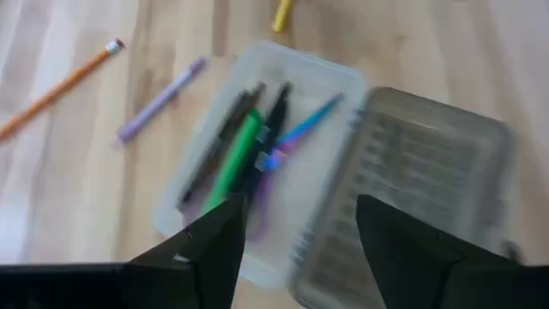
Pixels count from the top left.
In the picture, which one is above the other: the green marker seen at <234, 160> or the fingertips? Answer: the green marker seen at <234, 160>
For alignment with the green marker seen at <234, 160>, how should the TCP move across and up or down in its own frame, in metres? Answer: left: 0.052 metres; down: 0.042 metres
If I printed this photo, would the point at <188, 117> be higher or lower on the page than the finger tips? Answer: higher
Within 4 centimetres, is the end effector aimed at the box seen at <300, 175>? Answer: nope
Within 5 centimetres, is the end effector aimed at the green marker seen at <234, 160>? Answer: nope
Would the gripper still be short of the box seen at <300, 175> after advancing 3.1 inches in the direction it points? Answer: yep
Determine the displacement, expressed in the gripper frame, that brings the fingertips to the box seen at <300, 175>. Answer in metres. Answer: right: 0.014 metres; down: 0.059 metres; forward: 0.165 metres
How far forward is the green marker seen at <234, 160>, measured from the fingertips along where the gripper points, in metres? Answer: 0.161 metres
